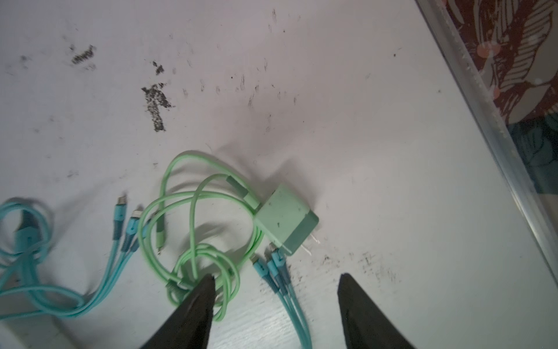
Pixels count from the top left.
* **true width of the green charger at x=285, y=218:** 4.5 centimeters
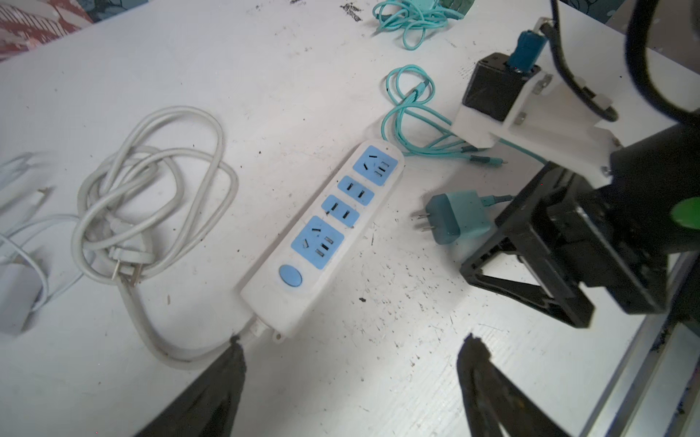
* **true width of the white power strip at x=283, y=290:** 5.1 centimeters
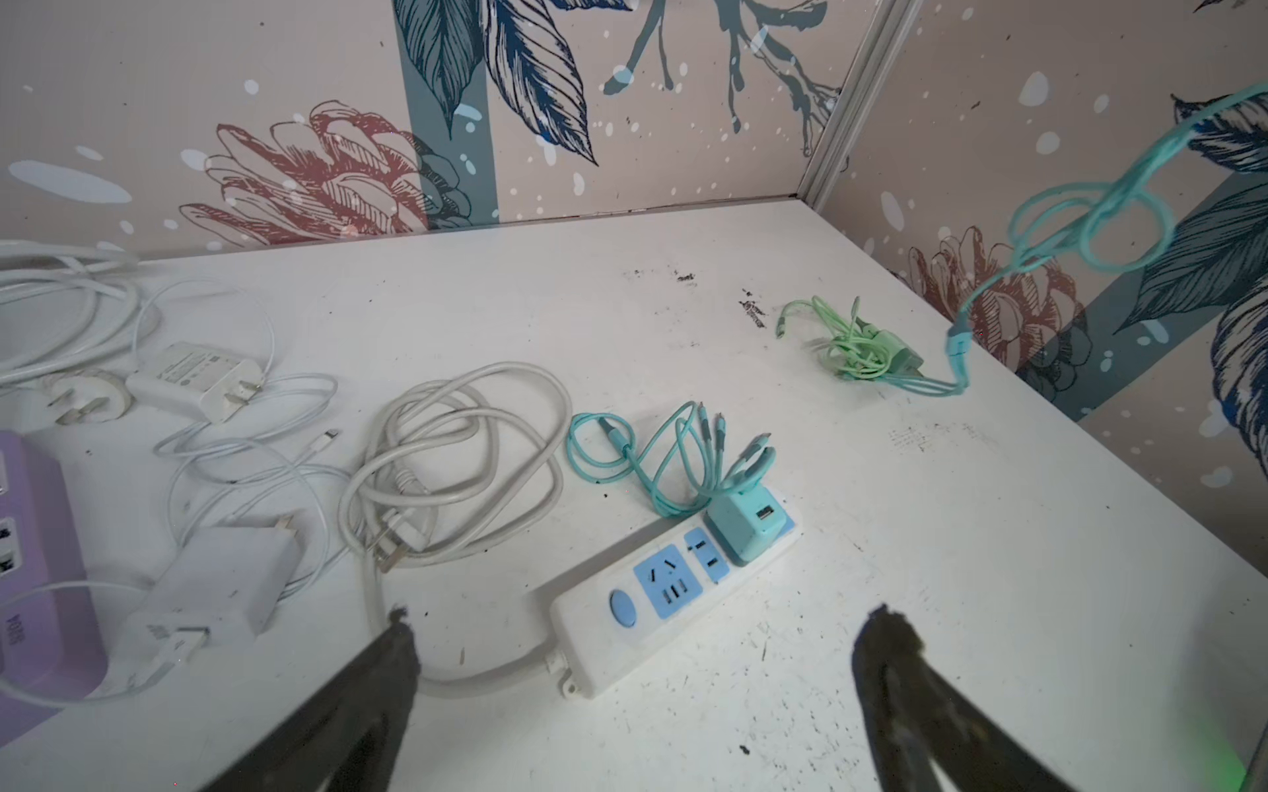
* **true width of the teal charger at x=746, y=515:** 4.5 centimeters
